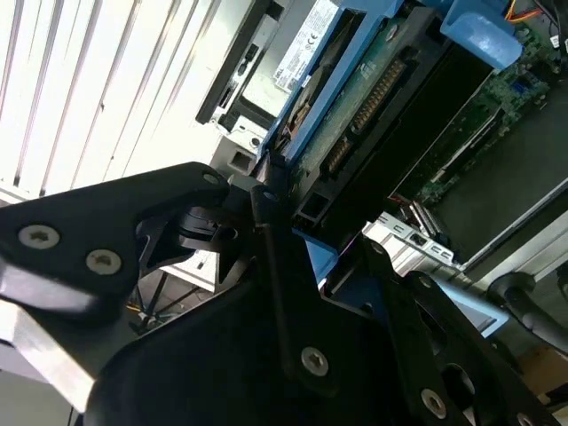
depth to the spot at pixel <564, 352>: 53.8 centimetres
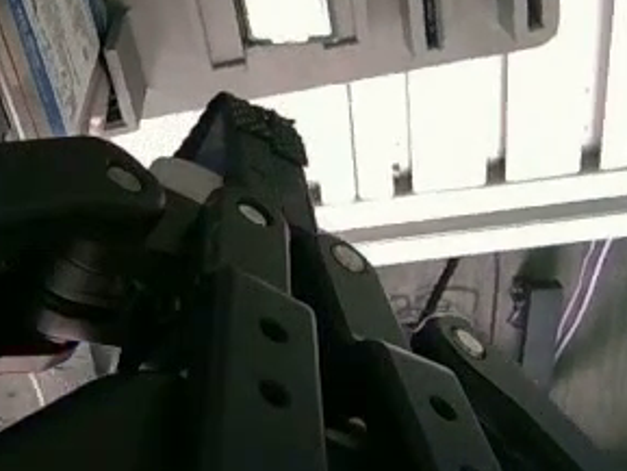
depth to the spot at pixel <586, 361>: 161.8 centimetres
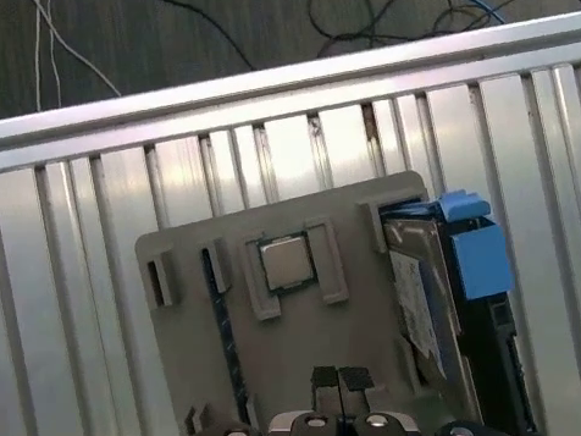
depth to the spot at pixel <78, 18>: 120.0 centimetres
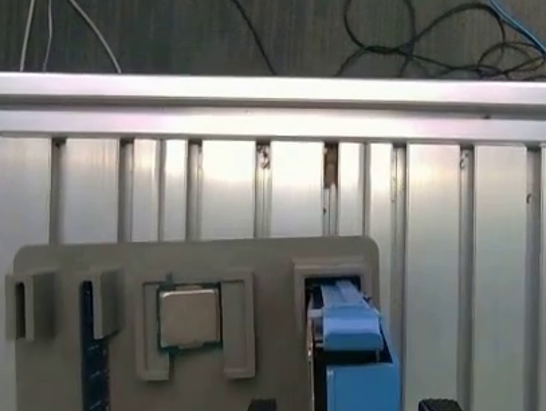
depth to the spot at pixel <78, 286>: 28.2 centimetres
